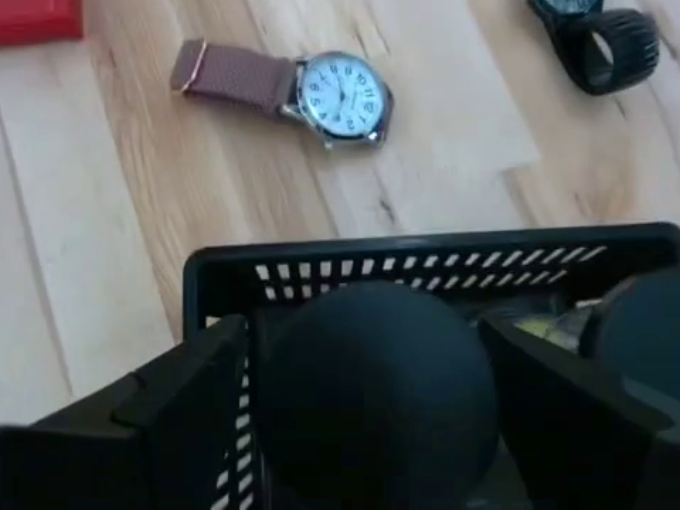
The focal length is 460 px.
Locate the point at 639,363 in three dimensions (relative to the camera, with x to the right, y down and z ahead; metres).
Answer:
(0.057, 0.021, 0.090)

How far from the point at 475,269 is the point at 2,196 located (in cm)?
19.7

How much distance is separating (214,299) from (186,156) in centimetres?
8.1

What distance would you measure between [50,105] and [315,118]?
0.398ft

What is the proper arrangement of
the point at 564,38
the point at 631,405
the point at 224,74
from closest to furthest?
1. the point at 631,405
2. the point at 224,74
3. the point at 564,38

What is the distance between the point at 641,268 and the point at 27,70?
26.1cm

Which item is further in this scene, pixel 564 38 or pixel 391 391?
pixel 564 38

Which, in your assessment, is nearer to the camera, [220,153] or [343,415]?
[343,415]

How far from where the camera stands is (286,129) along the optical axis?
20.4 centimetres

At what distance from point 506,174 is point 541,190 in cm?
1.7

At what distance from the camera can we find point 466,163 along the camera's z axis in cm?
20.5

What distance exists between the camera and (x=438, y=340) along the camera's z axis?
85 millimetres

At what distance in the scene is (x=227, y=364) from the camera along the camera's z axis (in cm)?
8.9

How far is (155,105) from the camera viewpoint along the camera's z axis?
7.98 inches

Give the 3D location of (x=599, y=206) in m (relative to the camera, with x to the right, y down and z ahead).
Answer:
(0.113, -0.021, 0.205)

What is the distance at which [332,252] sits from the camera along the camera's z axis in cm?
14.0

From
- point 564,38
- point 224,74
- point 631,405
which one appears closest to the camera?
point 631,405

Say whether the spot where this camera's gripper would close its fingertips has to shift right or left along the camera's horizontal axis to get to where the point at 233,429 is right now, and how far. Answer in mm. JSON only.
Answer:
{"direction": "left", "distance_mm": 28}

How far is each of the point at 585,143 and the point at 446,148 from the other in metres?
0.063

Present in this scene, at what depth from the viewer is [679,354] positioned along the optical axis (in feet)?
0.298

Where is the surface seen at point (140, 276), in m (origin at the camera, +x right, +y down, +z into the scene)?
(-0.083, 0.009, 0.188)

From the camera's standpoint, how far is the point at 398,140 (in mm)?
206

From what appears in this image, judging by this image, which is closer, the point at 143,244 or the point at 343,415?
the point at 343,415

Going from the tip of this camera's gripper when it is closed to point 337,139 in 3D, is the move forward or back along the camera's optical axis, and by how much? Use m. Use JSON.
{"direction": "forward", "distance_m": 0.078}

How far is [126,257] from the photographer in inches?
7.44

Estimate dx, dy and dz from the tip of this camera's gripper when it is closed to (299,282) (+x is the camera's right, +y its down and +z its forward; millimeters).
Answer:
(-20, -9, 49)

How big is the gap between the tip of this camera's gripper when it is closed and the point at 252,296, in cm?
7.0
